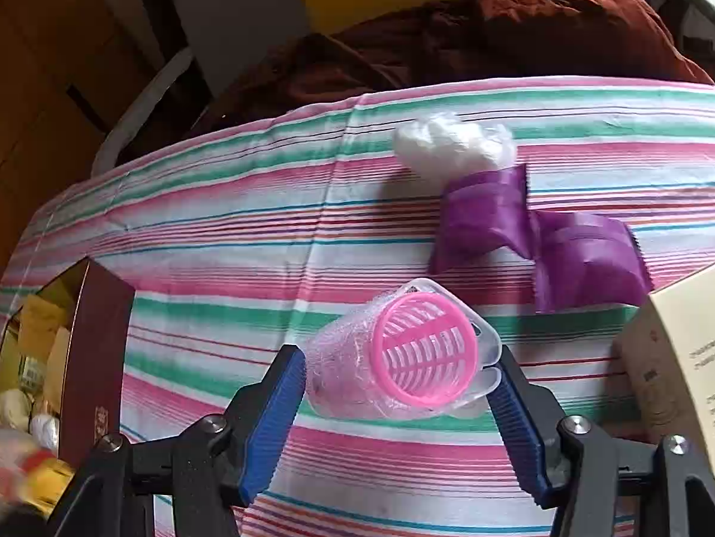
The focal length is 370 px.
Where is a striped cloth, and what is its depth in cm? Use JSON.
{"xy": [282, 242], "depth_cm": 23.7}
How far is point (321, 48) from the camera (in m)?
0.484
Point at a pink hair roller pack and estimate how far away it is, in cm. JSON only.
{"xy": [402, 362], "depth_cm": 10.3}
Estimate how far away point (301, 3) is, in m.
0.666
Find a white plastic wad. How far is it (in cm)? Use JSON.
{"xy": [450, 146], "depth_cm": 19.6}
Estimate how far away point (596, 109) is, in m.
0.229
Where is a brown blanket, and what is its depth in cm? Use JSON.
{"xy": [522, 26], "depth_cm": 34.1}
